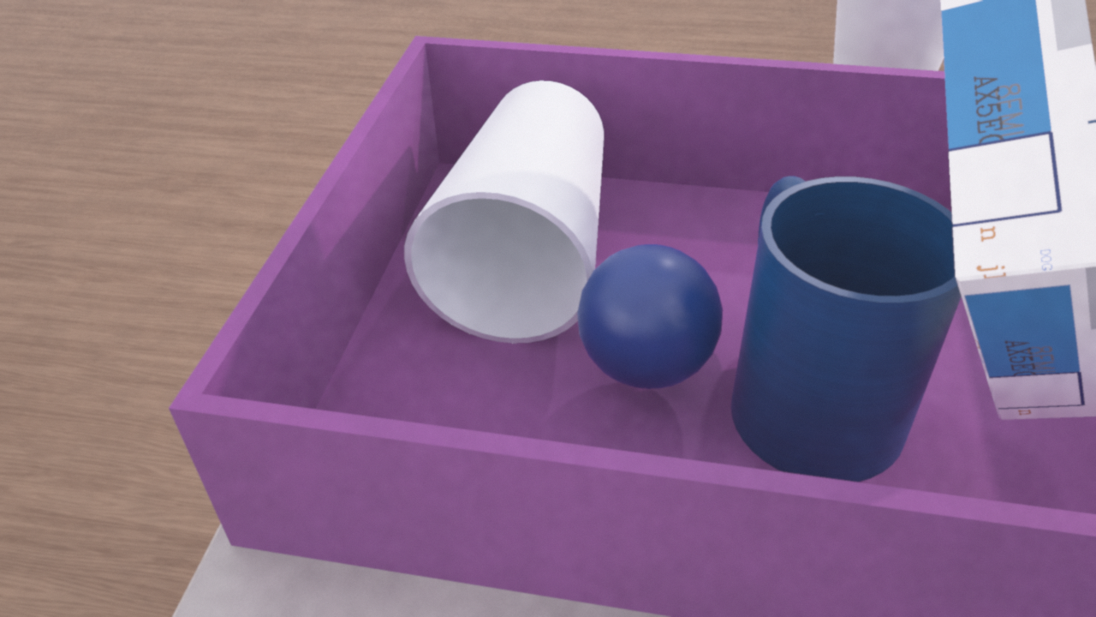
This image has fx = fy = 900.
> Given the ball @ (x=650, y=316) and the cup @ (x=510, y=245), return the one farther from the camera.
The cup.
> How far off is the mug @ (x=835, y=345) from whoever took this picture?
294 mm.
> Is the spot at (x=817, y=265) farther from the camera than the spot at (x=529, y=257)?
No.
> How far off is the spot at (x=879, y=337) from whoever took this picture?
288 mm.
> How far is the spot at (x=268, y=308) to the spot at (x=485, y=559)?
117 mm.
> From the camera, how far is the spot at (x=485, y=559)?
302 mm.
